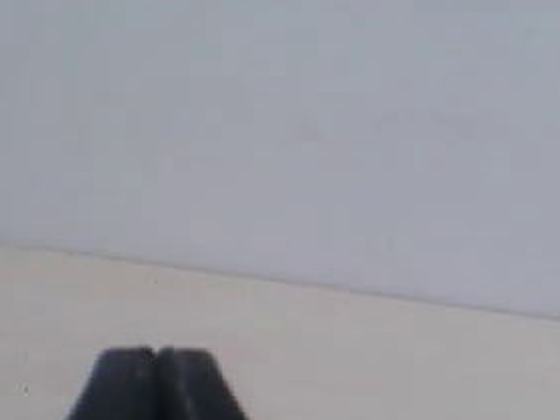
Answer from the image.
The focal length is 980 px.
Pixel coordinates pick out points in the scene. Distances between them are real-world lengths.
A straight line from the point at (x=117, y=365) to the point at (x=339, y=87) would be 57 cm long.
The point at (x=227, y=133) and the point at (x=521, y=139) sit about 20 cm from each other.
For the point at (x=541, y=367) versus the point at (x=117, y=365), the deeper object is the point at (x=541, y=367).
Relative to the camera, the point at (x=369, y=173) sits at a depth of 71 cm.
Seen from the camera, the point at (x=521, y=139) lies at a depth of 71 cm.
In camera coordinates, the point at (x=437, y=143) has a depth of 70 cm.
The direct distance between the point at (x=437, y=143) and the point at (x=541, y=367) works out to 18 cm.
The point at (x=227, y=133) lies at roughly 68 cm from the camera.
